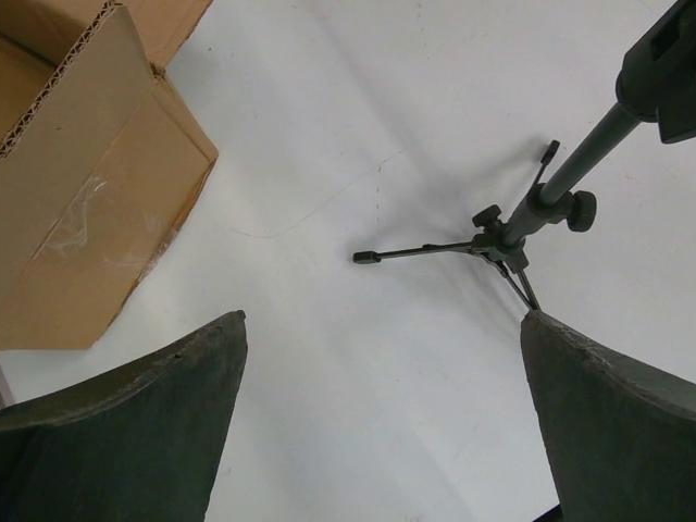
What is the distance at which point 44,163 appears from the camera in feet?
0.78

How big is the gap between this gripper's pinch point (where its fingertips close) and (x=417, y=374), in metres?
0.24

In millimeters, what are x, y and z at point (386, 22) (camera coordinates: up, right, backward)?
(224, 37, -437)

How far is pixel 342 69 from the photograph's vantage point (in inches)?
17.06

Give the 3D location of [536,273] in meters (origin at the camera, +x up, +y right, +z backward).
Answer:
(-0.010, 0.157, -0.376)

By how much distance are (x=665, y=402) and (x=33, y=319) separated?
35.6 centimetres

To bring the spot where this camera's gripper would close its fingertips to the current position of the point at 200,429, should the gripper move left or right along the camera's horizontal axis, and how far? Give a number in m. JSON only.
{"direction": "left", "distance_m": 0.046}

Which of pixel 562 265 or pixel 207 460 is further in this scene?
pixel 562 265

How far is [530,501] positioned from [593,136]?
300 millimetres

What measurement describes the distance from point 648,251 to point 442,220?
6.84 inches

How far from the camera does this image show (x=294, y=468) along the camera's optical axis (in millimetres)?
374

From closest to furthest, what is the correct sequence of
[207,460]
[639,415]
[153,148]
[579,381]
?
[639,415] < [579,381] < [207,460] < [153,148]

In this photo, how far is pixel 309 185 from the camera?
0.42 m

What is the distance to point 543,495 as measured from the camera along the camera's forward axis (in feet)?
1.13

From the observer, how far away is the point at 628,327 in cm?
35.9

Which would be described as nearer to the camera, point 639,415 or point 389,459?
point 639,415

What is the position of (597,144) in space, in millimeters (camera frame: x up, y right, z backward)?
(42, 90, -160)

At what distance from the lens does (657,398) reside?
0.243 ft

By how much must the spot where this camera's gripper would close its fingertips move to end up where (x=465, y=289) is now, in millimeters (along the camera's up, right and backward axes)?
(-5, 87, -233)

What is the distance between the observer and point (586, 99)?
0.40m

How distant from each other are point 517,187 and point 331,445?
264mm

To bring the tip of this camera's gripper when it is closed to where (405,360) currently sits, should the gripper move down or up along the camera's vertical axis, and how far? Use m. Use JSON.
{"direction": "down", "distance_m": 0.061}

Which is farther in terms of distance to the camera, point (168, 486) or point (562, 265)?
point (562, 265)

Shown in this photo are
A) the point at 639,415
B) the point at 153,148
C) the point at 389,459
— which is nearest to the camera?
the point at 639,415

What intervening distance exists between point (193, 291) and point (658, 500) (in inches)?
15.21

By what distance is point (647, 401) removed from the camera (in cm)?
7.3

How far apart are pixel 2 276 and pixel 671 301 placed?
459 millimetres
